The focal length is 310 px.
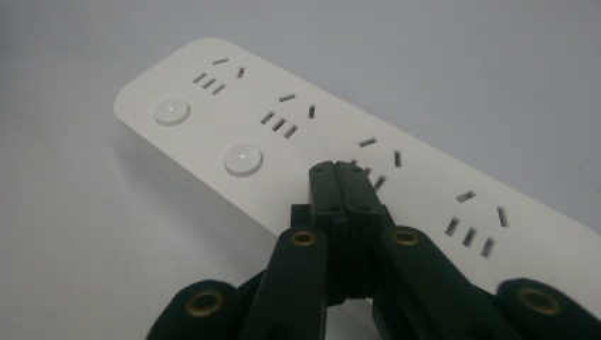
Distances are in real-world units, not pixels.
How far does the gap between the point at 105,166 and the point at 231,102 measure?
79 millimetres

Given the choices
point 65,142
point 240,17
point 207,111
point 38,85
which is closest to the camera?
point 207,111

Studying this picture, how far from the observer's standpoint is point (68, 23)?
8.79 inches

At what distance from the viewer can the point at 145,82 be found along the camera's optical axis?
145 mm

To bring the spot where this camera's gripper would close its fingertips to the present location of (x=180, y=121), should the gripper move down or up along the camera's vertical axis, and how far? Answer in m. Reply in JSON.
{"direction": "up", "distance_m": 0.027}

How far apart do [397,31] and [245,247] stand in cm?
18.0

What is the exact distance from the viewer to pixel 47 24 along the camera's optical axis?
223 mm

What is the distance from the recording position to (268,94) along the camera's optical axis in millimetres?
141

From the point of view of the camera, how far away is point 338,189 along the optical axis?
84 millimetres

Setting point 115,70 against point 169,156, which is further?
point 115,70

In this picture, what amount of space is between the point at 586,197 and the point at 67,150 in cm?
26.6

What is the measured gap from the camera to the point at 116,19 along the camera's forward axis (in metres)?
0.226

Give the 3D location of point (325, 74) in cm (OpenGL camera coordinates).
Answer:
(1.6, 6.0, -19.4)

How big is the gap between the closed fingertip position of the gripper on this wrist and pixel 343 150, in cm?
2.0

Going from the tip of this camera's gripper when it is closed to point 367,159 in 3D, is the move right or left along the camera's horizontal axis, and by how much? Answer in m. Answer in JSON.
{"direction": "right", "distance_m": 0.018}

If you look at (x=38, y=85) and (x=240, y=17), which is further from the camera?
(x=240, y=17)

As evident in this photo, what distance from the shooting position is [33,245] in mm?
136

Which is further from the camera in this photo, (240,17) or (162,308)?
(240,17)

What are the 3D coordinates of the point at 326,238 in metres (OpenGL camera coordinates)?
(0.006, -0.016, -0.071)

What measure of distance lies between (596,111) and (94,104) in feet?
0.967

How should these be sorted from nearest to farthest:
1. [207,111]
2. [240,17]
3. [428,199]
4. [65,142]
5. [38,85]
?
[428,199]
[207,111]
[65,142]
[38,85]
[240,17]

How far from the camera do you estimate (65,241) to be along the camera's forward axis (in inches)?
5.42

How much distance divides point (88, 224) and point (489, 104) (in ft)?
0.733

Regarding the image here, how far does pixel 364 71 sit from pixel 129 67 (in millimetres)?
152

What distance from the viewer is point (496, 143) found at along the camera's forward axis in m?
0.167

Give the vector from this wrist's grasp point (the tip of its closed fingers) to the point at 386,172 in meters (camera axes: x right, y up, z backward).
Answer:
(0.024, 0.006, -0.006)

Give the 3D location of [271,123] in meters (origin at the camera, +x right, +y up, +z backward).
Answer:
(-0.012, 0.020, -0.132)
